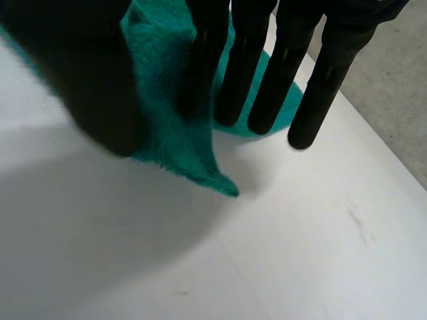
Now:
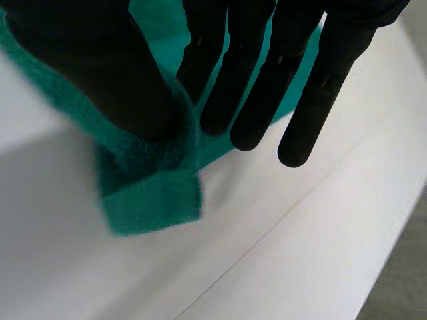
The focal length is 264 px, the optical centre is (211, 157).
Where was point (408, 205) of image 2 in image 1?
out of view
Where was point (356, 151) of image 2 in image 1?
out of view
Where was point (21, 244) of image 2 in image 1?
out of view
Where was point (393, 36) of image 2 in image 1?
[388, 158]
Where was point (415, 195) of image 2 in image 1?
out of view
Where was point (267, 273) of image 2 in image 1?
out of view
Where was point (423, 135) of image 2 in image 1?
out of view
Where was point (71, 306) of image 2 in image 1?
out of view
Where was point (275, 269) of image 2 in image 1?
out of view
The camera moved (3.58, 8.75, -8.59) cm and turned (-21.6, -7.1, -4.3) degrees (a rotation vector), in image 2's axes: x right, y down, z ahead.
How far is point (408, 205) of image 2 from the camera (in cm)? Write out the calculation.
In image 1: out of view, so can't triangulate
Estimated depth ≈ 35.3 cm
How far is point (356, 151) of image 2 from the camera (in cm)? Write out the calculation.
In image 1: out of view, so can't triangulate
Estimated depth ≈ 31.8 cm
